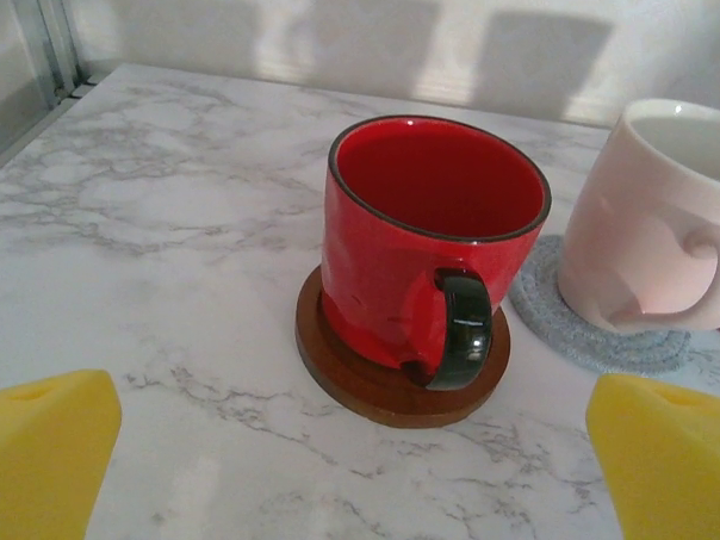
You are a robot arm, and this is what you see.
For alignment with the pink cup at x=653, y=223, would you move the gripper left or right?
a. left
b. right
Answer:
b
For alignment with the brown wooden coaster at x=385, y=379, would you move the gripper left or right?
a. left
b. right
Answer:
b
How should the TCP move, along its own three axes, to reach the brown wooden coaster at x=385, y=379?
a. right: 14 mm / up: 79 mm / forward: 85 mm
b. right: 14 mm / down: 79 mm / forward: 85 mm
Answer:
b
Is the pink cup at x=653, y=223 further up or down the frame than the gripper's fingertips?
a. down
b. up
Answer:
b
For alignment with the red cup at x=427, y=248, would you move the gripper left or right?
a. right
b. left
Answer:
a
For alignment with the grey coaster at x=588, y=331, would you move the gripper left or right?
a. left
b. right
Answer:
b
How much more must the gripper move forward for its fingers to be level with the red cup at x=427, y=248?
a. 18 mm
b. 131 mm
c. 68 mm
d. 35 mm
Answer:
c
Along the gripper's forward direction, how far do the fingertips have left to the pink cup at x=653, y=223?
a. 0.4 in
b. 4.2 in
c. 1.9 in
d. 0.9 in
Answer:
b
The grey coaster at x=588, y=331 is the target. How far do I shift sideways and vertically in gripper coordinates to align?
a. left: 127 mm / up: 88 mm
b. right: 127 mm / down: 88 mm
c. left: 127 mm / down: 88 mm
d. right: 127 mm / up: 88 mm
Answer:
b
